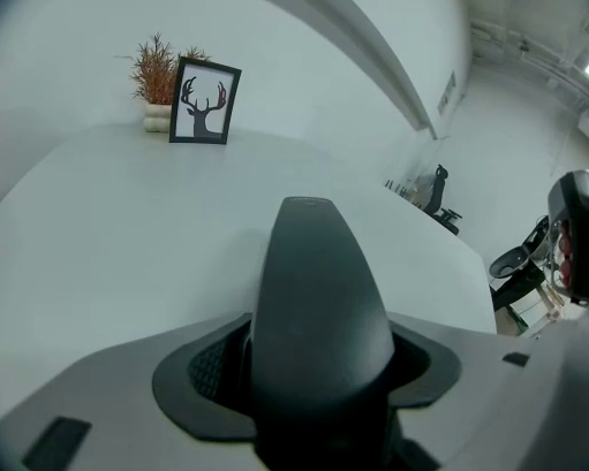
Q1. Estimate the camera's range to the surface at 340,119. Give it in millimetres. Roughly is fine.
A1. It's roughly 948 mm from the lens.

Q2. Estimate the real-world distance between the surface at 437,313 and the surface at 420,275. Give it in millimetres. Roughly is fine.
A2. 67 mm or so.

Q3. Is the surface at 340,114 less than 2000 mm out from the lens? Return a boolean.
A3. True

Q4. Can you estimate how far the surface at 340,114 is from the surface at 437,177 in millimetres? Roughly is fine.
A4. Around 1893 mm.

Q5. Work out how far the surface at 437,177 is from the camera's viewpoint. Give it in millimetres. Roughly is fine.
A5. 1847 mm, roughly.

